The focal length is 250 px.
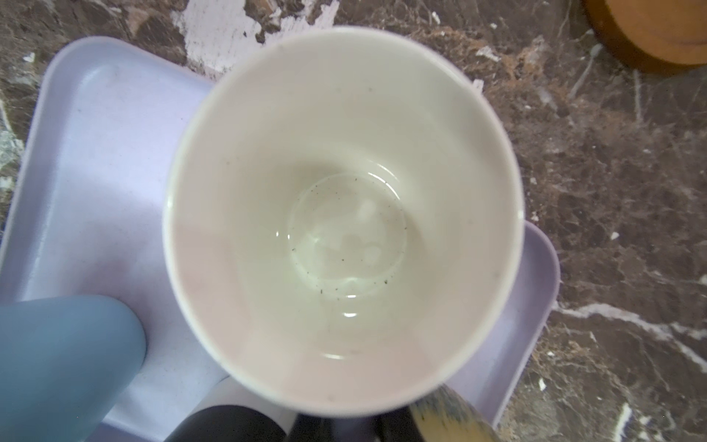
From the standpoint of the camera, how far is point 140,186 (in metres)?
0.150

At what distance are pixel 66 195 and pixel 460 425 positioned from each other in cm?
24.2

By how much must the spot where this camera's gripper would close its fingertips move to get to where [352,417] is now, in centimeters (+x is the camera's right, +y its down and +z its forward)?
(0.1, -0.5, -3.3)

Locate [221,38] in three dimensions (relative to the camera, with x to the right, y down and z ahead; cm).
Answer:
(-7.6, -10.1, 14.6)

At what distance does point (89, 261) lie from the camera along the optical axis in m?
0.155

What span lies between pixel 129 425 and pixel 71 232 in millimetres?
124

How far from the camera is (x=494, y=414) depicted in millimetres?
151

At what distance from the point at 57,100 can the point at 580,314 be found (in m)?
0.335

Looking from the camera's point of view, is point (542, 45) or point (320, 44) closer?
point (320, 44)

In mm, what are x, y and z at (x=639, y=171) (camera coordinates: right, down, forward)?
(177, -28, 152)

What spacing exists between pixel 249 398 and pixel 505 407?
0.490 feet

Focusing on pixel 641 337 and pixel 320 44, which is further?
pixel 641 337

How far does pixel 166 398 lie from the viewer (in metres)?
0.162

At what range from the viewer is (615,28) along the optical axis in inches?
5.37

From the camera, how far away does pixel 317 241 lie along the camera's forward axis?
12.3cm

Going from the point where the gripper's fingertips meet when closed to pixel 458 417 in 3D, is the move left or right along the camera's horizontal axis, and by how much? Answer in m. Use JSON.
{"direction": "right", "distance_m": 0.048}

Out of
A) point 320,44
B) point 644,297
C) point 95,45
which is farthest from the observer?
point 644,297

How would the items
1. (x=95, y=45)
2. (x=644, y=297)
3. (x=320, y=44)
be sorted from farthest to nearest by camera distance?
(x=644, y=297) → (x=95, y=45) → (x=320, y=44)

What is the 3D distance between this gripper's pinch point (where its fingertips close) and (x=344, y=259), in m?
0.044

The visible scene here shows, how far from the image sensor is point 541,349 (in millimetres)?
162

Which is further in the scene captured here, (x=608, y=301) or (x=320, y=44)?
(x=608, y=301)

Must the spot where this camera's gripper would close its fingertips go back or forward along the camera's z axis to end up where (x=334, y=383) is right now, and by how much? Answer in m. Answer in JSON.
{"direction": "back", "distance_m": 0.033}

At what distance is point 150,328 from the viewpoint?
6.24 inches

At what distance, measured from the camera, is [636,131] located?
0.150 metres

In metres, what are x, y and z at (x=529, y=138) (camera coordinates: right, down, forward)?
(0.108, -0.047, 0.151)

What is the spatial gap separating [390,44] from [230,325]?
7.8 cm

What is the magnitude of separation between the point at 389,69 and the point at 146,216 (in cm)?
16.4
